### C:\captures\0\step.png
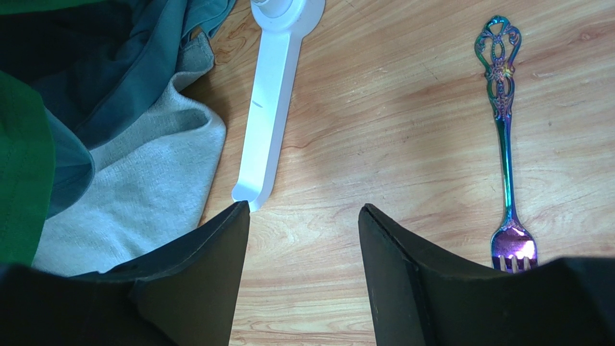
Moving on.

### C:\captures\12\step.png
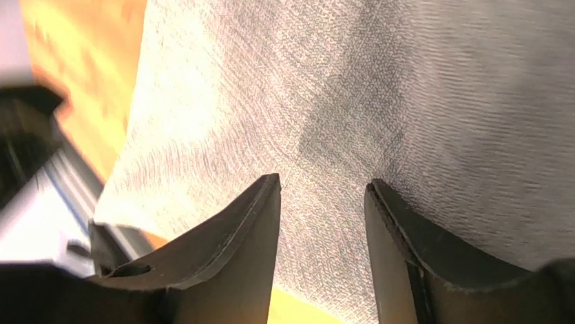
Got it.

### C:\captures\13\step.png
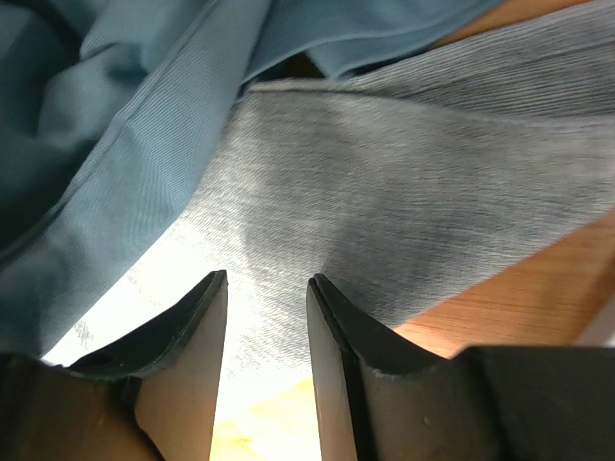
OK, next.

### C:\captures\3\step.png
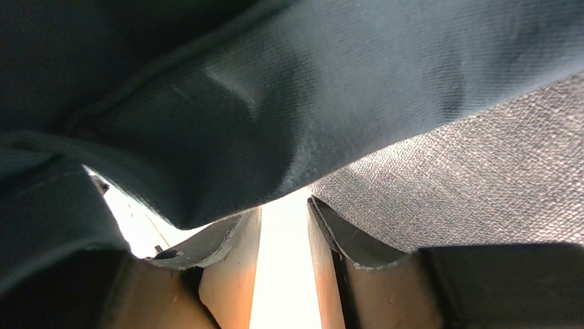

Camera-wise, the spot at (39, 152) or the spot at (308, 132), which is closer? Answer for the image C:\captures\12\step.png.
The spot at (39, 152).

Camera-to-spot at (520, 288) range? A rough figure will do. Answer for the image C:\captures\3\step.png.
Around 31 mm.

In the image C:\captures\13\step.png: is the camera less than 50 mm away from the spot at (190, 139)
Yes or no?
No.

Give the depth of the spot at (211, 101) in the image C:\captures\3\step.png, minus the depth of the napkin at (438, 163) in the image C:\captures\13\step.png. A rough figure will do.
-40 mm.

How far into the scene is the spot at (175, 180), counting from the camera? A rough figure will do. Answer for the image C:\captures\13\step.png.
Around 126 mm.

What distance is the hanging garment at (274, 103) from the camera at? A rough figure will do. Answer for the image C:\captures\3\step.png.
Around 76 mm.

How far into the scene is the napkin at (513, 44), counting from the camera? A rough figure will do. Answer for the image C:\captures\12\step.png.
Around 100 mm.

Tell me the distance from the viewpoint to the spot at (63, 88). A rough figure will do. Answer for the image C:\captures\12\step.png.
Around 402 mm.

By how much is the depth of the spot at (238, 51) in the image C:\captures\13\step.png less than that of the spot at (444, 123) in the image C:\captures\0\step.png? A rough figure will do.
116 mm.

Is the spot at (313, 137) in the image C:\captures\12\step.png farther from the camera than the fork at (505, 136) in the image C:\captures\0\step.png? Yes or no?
No.

